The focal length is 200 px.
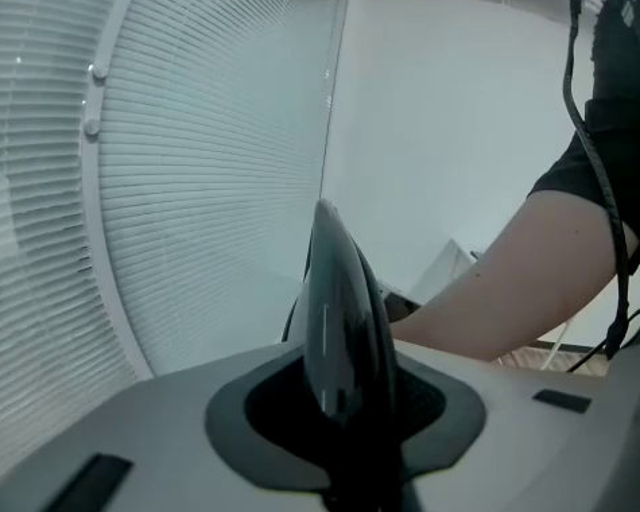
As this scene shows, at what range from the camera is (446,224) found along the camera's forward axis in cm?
120.3

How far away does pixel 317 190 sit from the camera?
1.225 meters

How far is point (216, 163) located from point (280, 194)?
0.373m

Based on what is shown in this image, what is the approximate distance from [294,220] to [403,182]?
29.44 inches

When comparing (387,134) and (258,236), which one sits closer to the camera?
(258,236)

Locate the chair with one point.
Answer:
[340,314]

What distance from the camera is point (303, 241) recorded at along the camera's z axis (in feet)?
4.046

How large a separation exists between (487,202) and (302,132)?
1.226 meters

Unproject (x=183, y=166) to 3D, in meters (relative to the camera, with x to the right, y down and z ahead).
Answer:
(-0.361, -0.227, 0.460)

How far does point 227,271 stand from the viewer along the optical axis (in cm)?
70.7

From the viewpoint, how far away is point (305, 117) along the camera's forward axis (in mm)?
885

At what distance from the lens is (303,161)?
0.994 metres

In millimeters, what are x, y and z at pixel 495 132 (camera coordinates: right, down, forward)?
(1092, -773, 877)

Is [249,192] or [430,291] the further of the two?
[430,291]

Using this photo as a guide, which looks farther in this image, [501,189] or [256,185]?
[501,189]

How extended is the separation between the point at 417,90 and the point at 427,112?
159 mm

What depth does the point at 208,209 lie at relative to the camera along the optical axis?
1.877 feet

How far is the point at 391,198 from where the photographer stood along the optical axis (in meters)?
1.267
